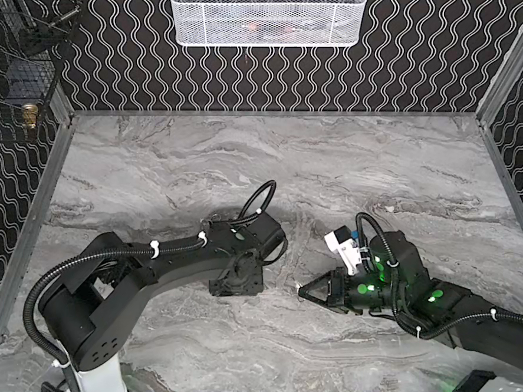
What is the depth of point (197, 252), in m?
0.589
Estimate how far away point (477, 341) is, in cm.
57.0
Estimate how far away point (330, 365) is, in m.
0.823
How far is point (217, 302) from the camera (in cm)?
89.5
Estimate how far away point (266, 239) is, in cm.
74.1
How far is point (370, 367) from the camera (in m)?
0.818
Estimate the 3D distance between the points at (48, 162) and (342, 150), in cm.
78.5
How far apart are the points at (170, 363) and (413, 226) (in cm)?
60.0
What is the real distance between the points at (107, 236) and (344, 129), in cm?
82.2
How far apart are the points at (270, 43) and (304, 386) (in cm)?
67.2
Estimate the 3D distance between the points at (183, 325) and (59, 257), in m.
0.326
